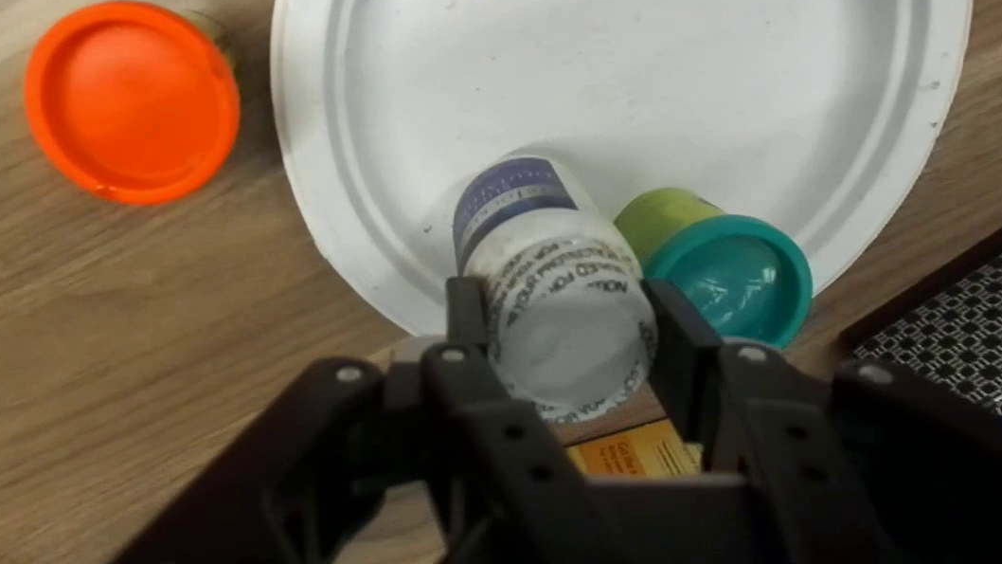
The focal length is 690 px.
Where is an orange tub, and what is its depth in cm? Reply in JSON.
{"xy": [131, 100], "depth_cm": 17.5}
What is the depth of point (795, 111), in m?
0.241
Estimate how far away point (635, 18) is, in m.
0.226
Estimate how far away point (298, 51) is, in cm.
20.4
